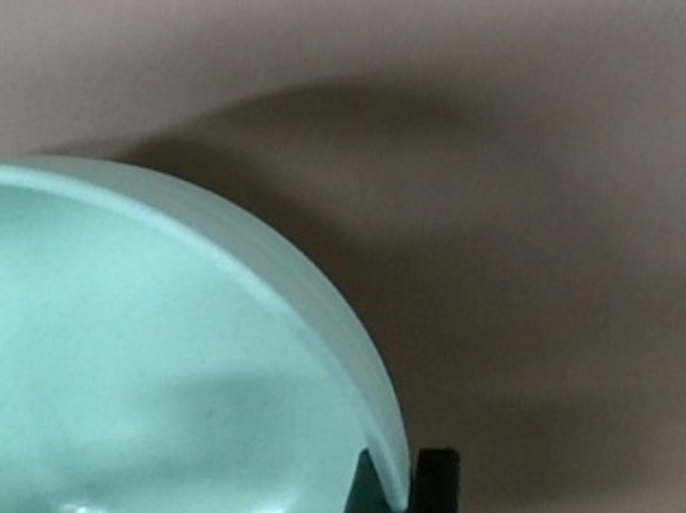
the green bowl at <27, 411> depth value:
194 mm
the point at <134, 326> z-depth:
187 mm
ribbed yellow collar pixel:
no ribbed yellow collar in view
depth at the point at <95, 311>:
186 mm
